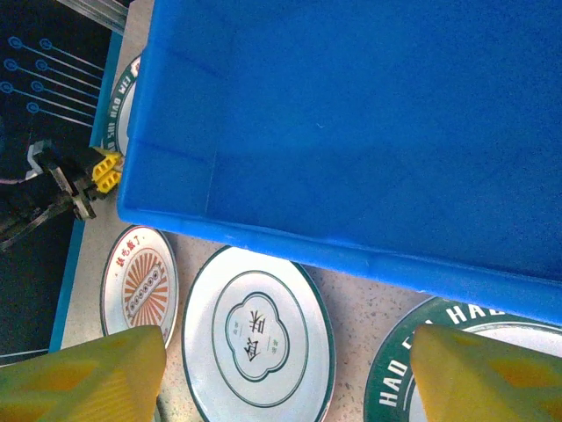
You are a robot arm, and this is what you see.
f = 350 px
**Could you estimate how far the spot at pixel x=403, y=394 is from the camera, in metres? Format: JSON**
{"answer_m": 0.219}

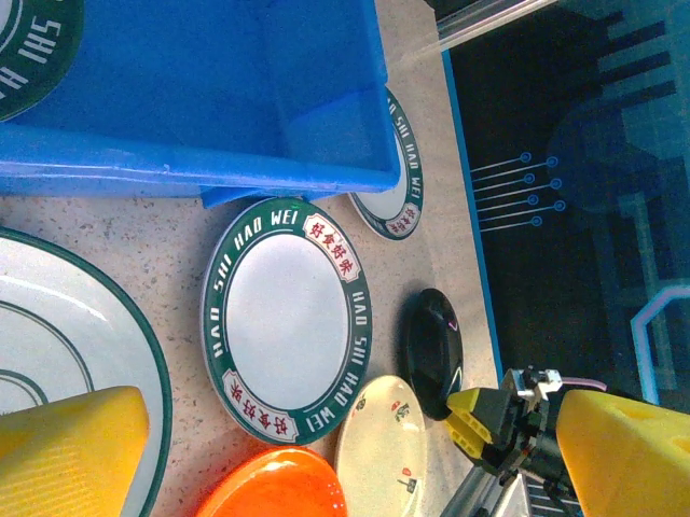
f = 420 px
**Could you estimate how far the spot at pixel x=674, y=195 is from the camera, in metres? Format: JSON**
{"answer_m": 0.602}

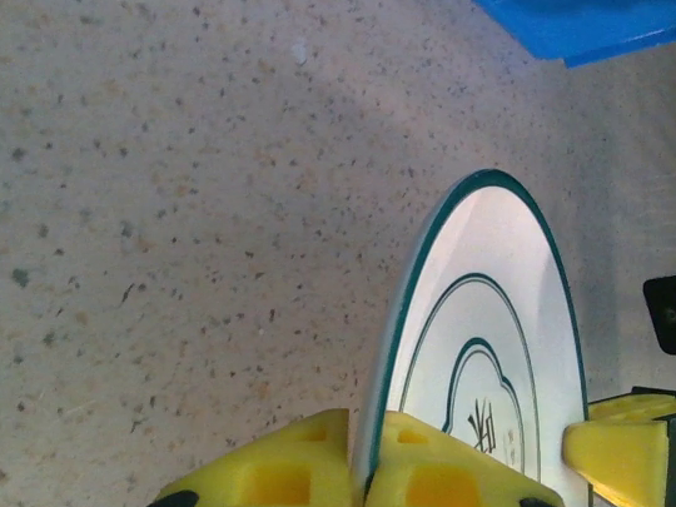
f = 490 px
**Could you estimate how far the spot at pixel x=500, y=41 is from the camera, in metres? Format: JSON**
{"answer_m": 0.286}

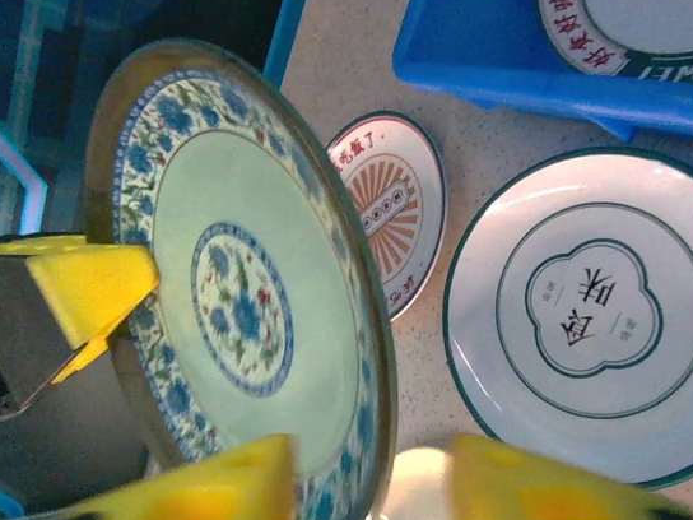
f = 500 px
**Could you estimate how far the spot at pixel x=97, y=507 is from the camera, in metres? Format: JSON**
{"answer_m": 0.065}

